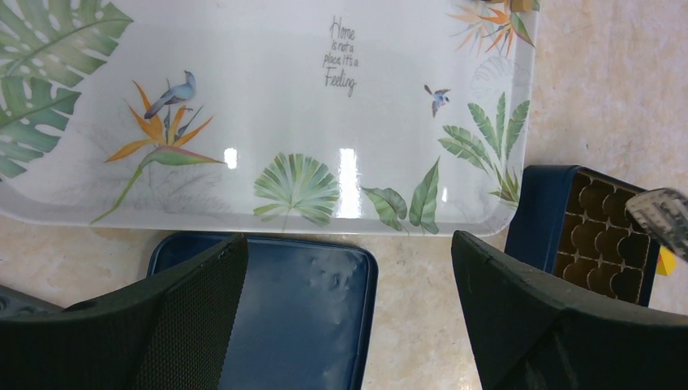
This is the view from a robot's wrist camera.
**Question:** Would you disagree or agree with calling it a mistake to say the blue lid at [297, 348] is left of the gripper from the camera's view?
(a) disagree (b) agree
**Answer:** (a)

**Question:** Suppose the blue lid were carried across to the other side of the gripper. Would the gripper then be to the right of it, as the camera sees it?
(a) yes (b) no
**Answer:** (b)

